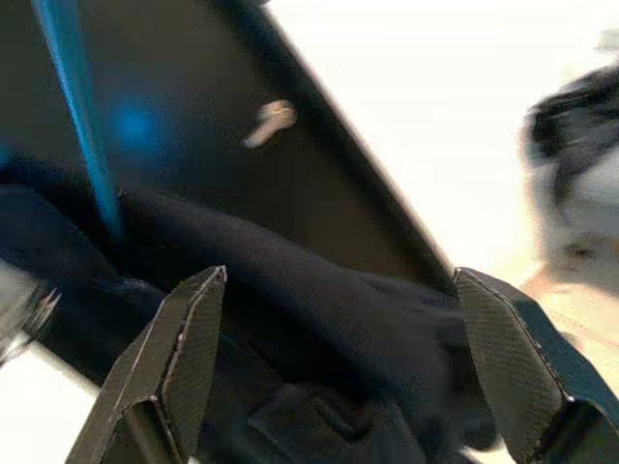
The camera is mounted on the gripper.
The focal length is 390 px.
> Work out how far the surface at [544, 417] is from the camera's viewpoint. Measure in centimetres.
7.1
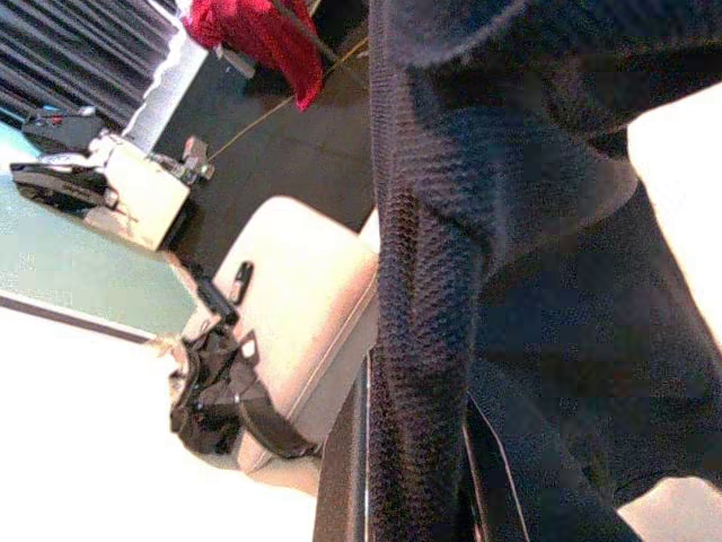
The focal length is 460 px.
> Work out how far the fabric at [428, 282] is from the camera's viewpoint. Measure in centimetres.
6.0
